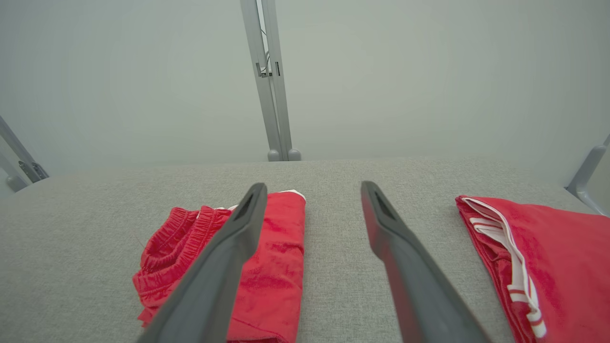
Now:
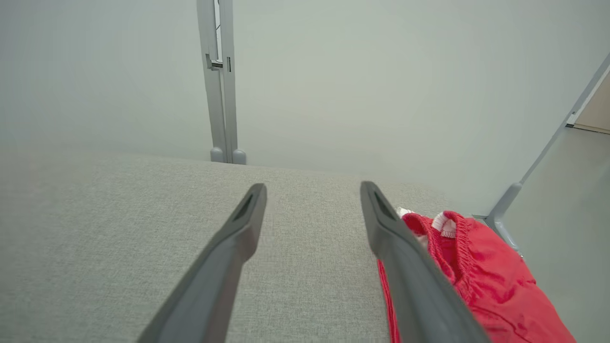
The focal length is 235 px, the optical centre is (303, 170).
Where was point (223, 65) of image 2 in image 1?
[272, 71]
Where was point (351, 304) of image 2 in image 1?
[454, 277]
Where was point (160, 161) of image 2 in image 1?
[236, 166]
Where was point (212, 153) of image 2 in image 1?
[269, 156]
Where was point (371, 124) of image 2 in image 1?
[425, 103]
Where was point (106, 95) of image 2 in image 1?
[173, 116]
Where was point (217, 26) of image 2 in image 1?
[262, 30]
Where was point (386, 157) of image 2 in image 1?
[445, 136]
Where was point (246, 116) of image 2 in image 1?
[297, 116]
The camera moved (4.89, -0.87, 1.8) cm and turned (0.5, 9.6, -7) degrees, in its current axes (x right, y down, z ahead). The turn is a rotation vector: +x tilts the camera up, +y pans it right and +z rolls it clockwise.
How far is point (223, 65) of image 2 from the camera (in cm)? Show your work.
In image 1: (272, 71)
Lens distortion: small
Corrected for the turn = (272, 71) rotated by (-0.5, -9.6, 7) degrees = (244, 65)
Disparity in x = 244 - 223 = 21 px
Pixels from centre = 244 - 303 = -59 px
Depth = (focal length * move right - pixels from centre * move ahead) / disparity = (235 * 4.89 - (-59) * 1.8) / 21 = (1149.15 - (-106.2)) / 21 = 1255.35 / 21 = 59.8 cm
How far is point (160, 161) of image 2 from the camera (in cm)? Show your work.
In image 1: (236, 166)
Lens distortion: small
Corrected for the turn = (236, 166) rotated by (-0.5, -9.6, 7) degrees = (192, 157)
Disparity in x = 192 - 160 = 32 px
Pixels from centre = 192 - 303 = -111 px
Depth = (focal length * move right - pixels from centre * move ahead) / disparity = (235 * 4.89 - (-111) * 1.8) / 32 = (1149.15 - (-199.8)) / 32 = 1348.95 / 32 = 42.2 cm
